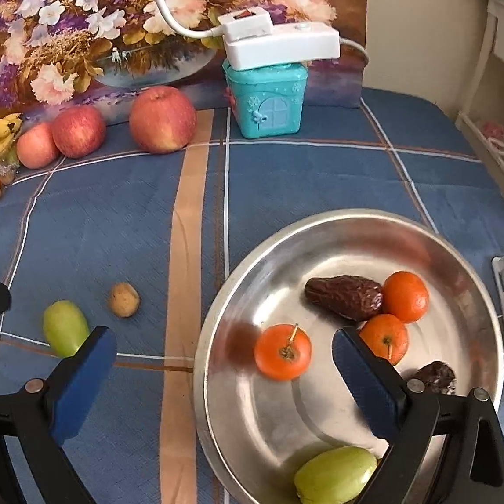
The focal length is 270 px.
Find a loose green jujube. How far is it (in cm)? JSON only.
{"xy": [66, 328], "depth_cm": 16.5}
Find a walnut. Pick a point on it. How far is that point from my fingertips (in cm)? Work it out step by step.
Where the fingertips would meet: pixel (224, 327), depth ≈ 12.9 cm
Walnut: pixel (124, 299), depth ≈ 18.3 cm
Ahead = object depth − fingertip depth = 18.3 − 12.9 = 5.4 cm
Right of the fingertips ≈ -7.2 cm
Down from the fingertips ≈ -0.3 cm
Distance = √(ahead² + right² + down²) = √(5.4² + (-7.2)² + (-0.3)²) = 9.0 cm
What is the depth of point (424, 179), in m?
0.232
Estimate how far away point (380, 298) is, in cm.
15.3
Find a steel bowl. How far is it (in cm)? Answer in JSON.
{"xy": [312, 233], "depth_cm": 18.3}
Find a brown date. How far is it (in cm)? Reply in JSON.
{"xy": [345, 297], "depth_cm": 16.1}
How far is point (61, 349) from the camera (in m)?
0.163
